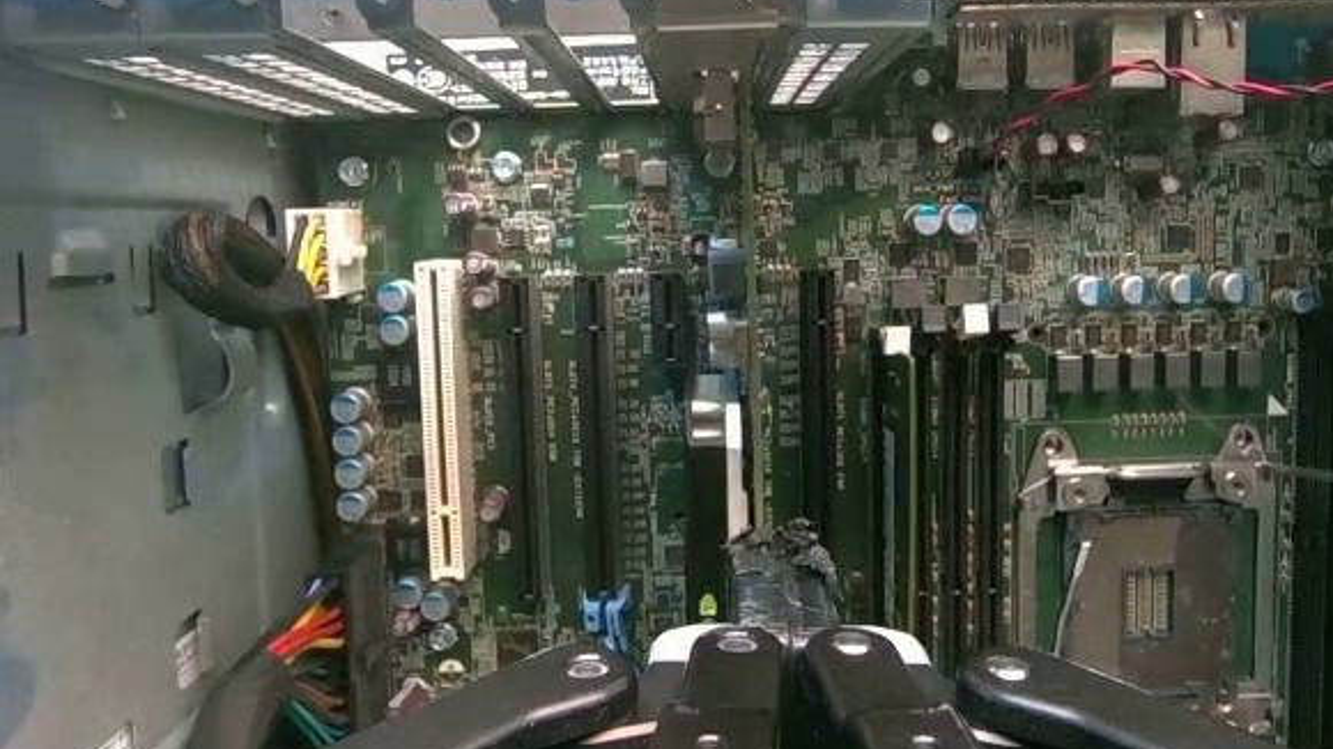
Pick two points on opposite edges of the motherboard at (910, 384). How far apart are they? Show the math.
Real size ≈ 27.5 cm
Edge pixels: (334, 384), (1299, 384)
Size in the image = 1299 − 334 = 965 px
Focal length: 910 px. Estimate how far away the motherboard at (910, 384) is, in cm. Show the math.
Depth = focal length × real size ÷ size in the image = 910 × 27.5 ÷ 965 = 25.9 cm
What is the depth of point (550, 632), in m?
0.259
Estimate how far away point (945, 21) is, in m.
0.224
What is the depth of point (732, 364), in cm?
19.3
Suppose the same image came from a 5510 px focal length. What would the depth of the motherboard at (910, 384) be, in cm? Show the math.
Depth = focal length × real size ÷ size in the image = 5510 × 27.5 ÷ 965 = 157.0 cm
